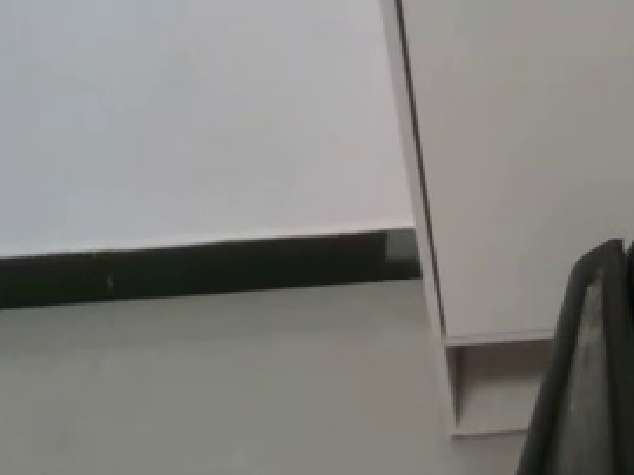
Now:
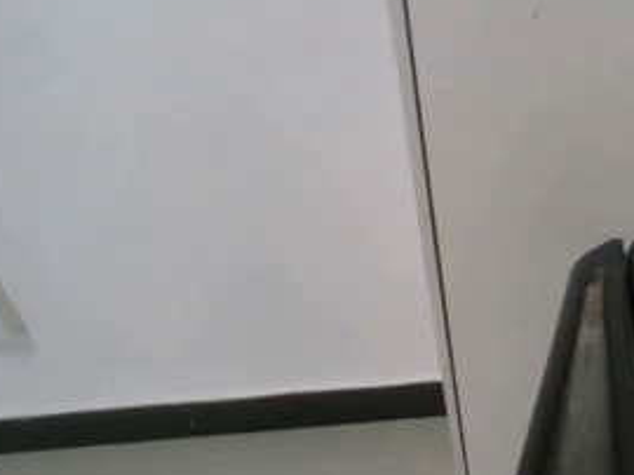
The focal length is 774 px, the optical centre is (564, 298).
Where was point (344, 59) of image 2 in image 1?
out of view
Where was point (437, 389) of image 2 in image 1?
[410, 237]
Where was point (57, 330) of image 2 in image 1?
out of view
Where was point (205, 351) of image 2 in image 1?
[119, 178]
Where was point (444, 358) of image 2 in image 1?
[396, 47]
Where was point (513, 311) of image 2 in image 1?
out of view
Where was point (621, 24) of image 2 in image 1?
out of view
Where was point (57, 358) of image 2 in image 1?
out of view
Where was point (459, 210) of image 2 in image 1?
out of view
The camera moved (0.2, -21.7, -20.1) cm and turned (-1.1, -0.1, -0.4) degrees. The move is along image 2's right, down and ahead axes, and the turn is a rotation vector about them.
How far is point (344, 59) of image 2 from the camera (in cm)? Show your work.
Match in image 1: out of view, so can't triangulate
Estimated depth: about 78.5 cm
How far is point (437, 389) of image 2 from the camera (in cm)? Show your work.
Match in image 1: (410, 237)
Lens distortion: small
With the camera's turn undone = (410, 237) rotated by (1.1, 0.1, 0.4) degrees = (412, 221)
Parallax in y = 221 - 389 = -168 px
Pixels from centre = 221 - 298 = -77 px
Depth = (focal length * move down - pixels from centre * move ahead) / parallax = (774 * (-21.7) - (-77) * (-20.1)) / (-168) = (-16795.8 - 1547.7) / (-168) = -18343.5 / (-168) = 109.2 cm
